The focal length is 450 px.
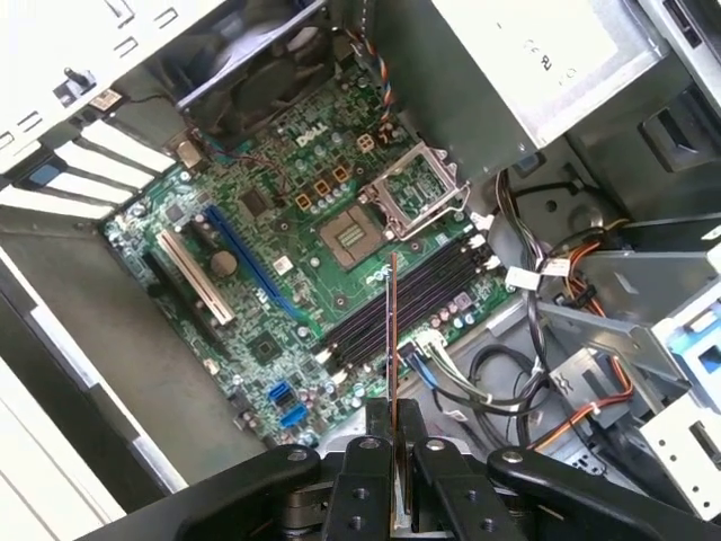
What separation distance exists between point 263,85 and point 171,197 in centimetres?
14.7

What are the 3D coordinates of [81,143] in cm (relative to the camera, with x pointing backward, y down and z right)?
(-24.5, -7.3, -15.6)

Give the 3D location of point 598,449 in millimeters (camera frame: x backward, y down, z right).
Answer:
(-337, 133, 182)

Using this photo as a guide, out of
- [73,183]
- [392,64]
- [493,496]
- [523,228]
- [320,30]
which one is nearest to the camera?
[493,496]

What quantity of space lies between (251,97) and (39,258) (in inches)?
6.40

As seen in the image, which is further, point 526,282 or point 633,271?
point 526,282

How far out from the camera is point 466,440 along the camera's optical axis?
1.250ft

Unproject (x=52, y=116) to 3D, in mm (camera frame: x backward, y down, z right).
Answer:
(-195, -70, -137)

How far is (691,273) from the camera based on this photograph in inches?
9.47

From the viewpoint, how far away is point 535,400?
36.8 cm

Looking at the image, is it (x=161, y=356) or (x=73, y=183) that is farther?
(x=161, y=356)

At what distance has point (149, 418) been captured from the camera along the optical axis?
0.855ft

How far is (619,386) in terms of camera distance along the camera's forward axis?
0.33m

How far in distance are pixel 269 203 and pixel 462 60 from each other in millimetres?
187

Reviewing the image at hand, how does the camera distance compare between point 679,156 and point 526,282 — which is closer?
point 679,156

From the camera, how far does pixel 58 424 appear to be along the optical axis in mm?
204

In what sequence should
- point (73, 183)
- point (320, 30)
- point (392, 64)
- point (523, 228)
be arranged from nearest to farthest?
point (320, 30) < point (73, 183) < point (392, 64) < point (523, 228)

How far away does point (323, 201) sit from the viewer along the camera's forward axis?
0.35 m

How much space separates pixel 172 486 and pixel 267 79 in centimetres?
21.6

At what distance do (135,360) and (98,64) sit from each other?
178 mm

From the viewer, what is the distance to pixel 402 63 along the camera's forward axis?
0.30 meters

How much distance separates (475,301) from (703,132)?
18.9 centimetres

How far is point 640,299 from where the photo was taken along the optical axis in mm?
306
